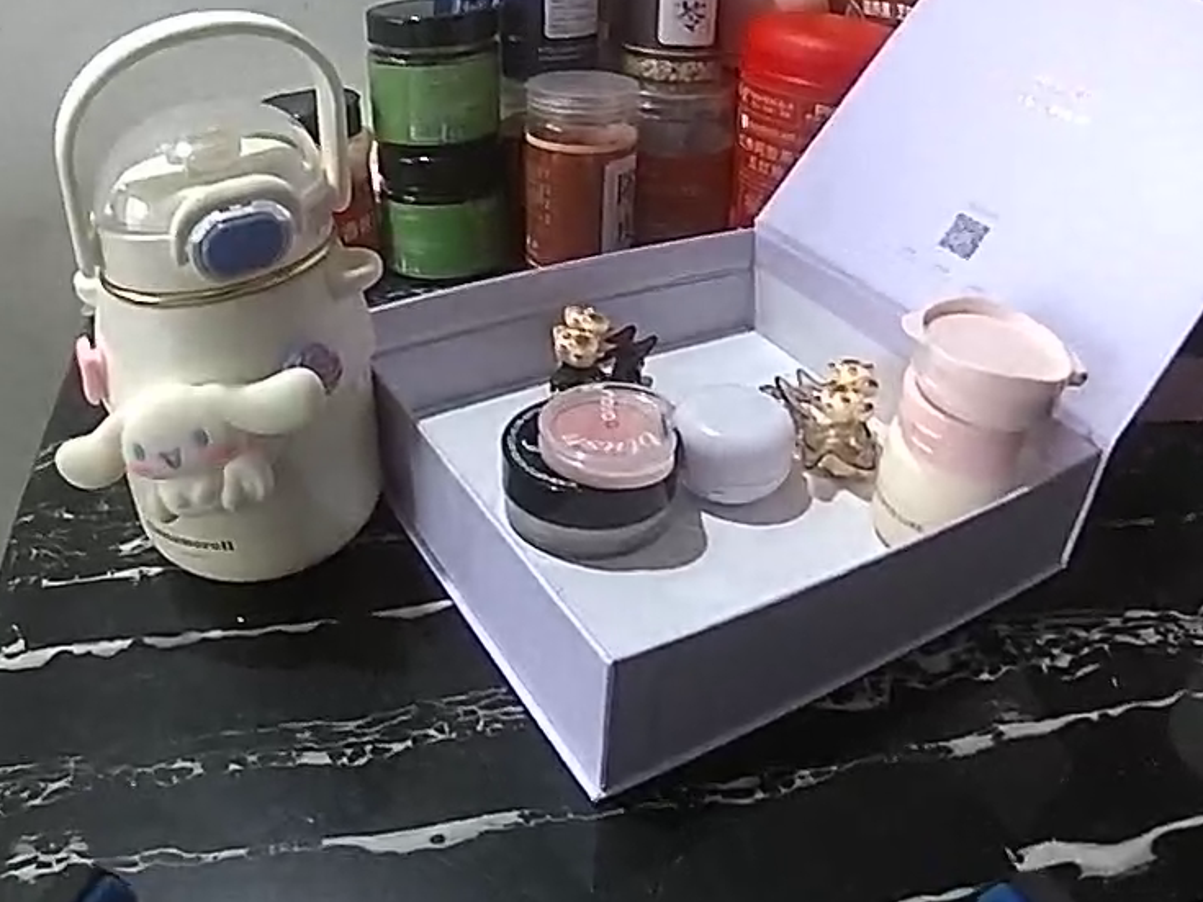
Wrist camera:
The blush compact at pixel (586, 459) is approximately 6.2cm in width.
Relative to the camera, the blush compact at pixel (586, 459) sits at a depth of 35.4cm.
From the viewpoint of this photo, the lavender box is 36.8cm away.
